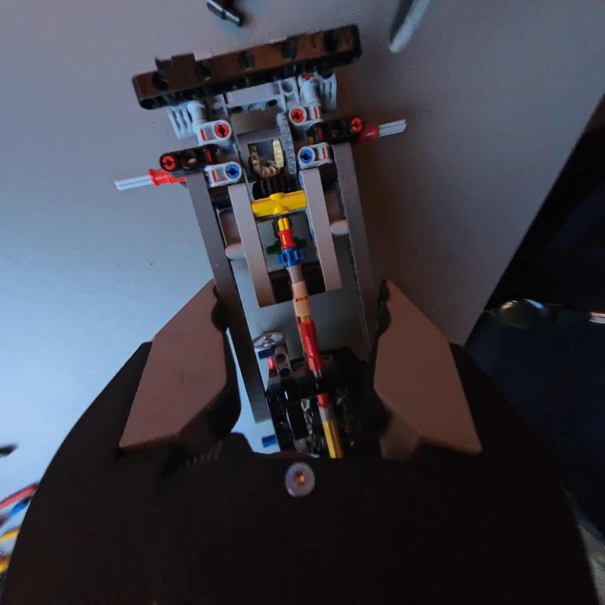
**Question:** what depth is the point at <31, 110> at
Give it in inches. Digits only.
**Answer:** 5.1

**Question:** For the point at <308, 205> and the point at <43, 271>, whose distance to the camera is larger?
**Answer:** point at <43, 271>

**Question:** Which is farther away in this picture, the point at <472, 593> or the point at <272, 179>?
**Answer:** point at <272, 179>

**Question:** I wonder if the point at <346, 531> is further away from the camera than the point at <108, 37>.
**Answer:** No.

